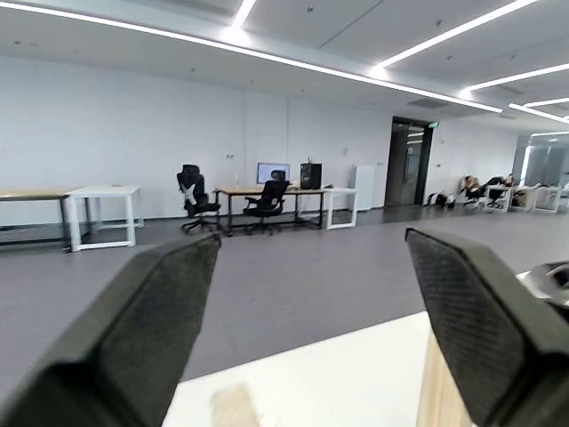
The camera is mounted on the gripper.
### What's the camera depth reading for the point at column 424, row 245 in cm? Answer in JSON.
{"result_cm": 8.5}

### Tell me the distance from the viewpoint to the point at column 438, row 245. Report lengths in cm. Answer in JSON.
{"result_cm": 7.6}

### depth of the point at column 513, row 277
Report lengths in cm. Answer in JSON.
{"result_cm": 6.0}

### If you stretched a string from the point at column 154, row 377 straight to the point at column 513, row 277, how long would it be in cm? Answer in JSON.
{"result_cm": 8.4}

### does the point at column 465, row 375 sit further than 4 centimeters away from the lens
Answer in JSON.
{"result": true}

### From this vantage point, how far off is the point at column 460, row 315 in cm? Answer in JSON.
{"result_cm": 6.6}

### How much is the distance from the point at column 175, row 374 to the point at column 424, row 245 in cm? Answer in JSON.
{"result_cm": 8.0}

### Range to the point at column 175, row 374 in cm? Answer in JSON.
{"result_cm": 7.1}

